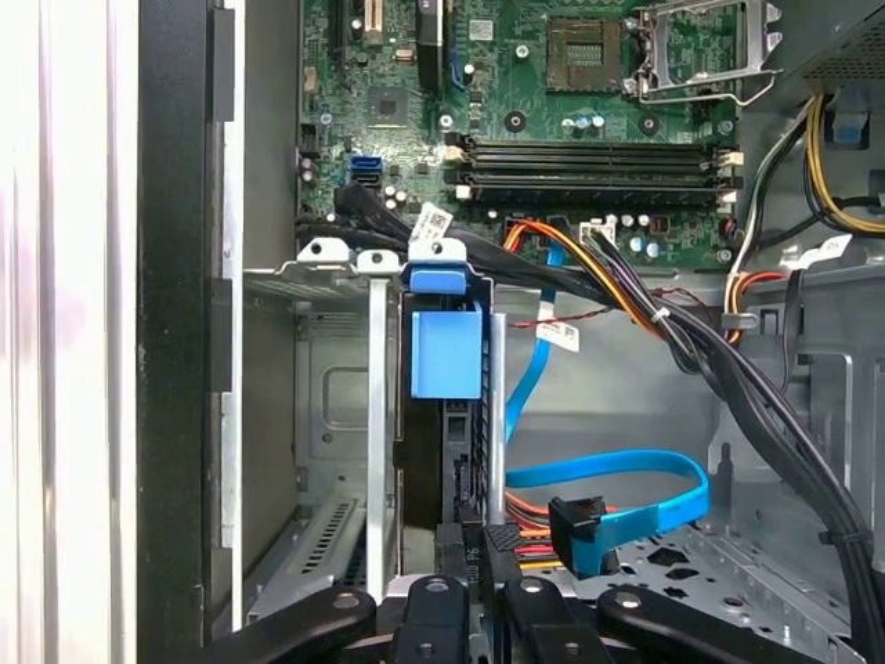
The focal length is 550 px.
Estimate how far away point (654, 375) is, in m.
0.33
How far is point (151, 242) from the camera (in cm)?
14.7
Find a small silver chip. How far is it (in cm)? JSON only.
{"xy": [480, 28], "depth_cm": 30.5}
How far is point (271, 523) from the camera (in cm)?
24.9
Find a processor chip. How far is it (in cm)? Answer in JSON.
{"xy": [582, 44], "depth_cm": 30.4}
